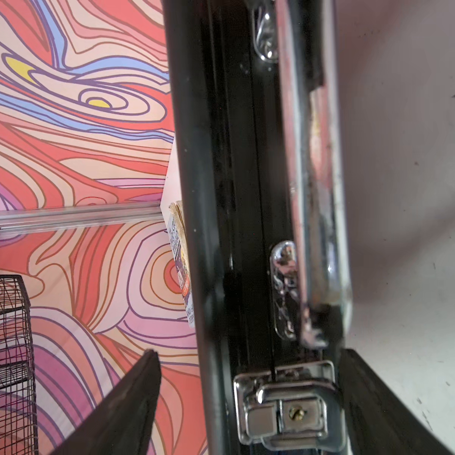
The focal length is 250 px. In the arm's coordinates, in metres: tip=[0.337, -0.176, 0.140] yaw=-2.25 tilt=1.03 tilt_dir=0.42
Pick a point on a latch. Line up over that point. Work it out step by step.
Latch: pixel (288, 405)
Spot straight below the gripper: (243, 368)
Offset right in the picture ≈ 0.017 m
Offset up in the picture ≈ -0.005 m
Picture right, in the arm's axes = (cos(yaw), sin(yaw)) = (cos(-2.25), sin(-2.25)) = (-0.628, -0.778)
Picture up, in the arm's axes = (-sin(yaw), cos(yaw)) = (0.778, -0.628)
Move = offset right × picture right + offset up × picture up = 0.017 × (-0.628, -0.778) + (-0.005) × (0.778, -0.628) = (-0.015, -0.010) m
Goal = tip + move = (0.337, -0.176) + (-0.015, -0.010) = (0.322, -0.186) m
Distance to move = √((-0.015)² + (-0.010)²) = 0.018 m
Lined up before the move (within 0.02 m)? 0.018 < 0.02, so yes
